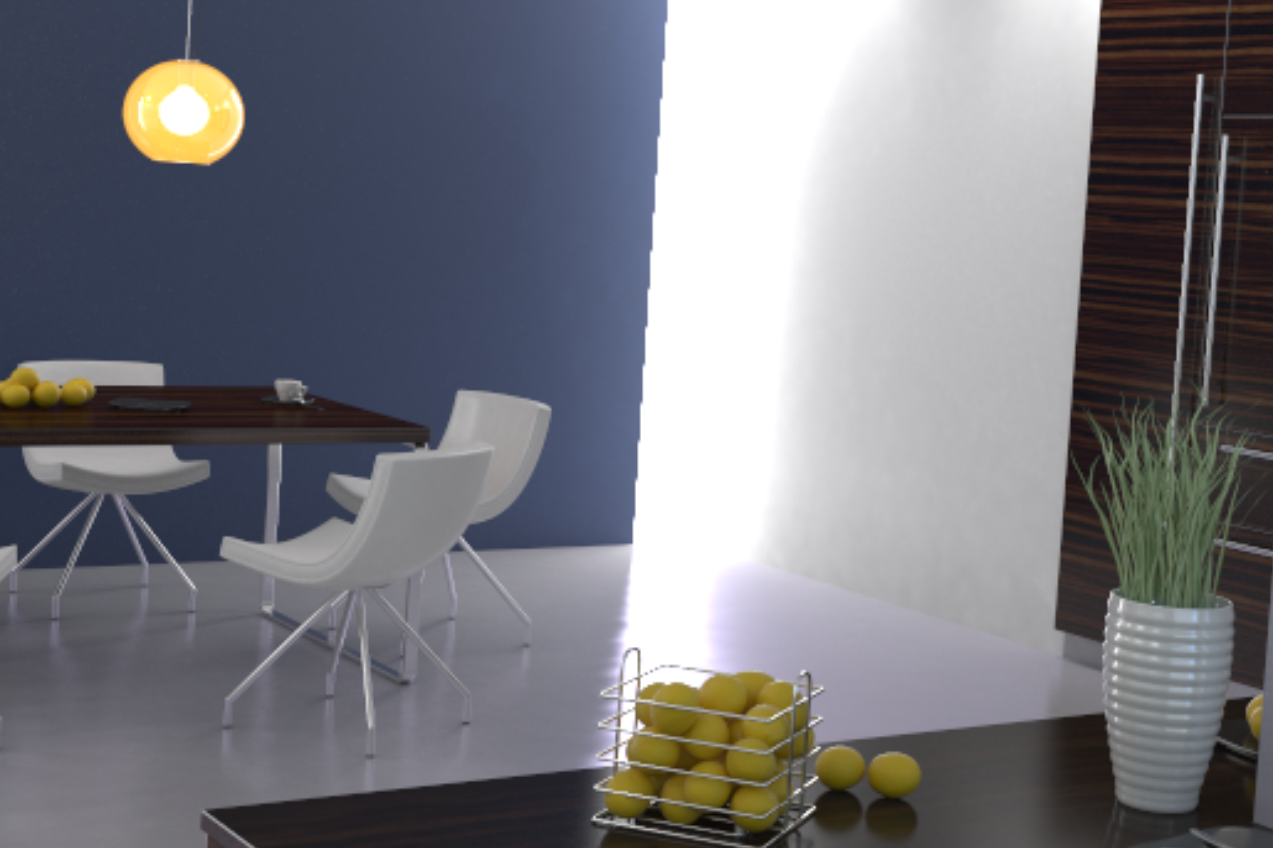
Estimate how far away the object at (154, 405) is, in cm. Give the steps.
Endpoints: (110, 403), (189, 406)
Physical size ≈ 23.8 cm
Size in pixels = √((189 - 110)² + (406 - 403)²) = 79 px
Focal length ≈ 2190 px
Distance = focal length · physical size / size in pixels = 2190 · 23.8 / 79 = 659.8 cm
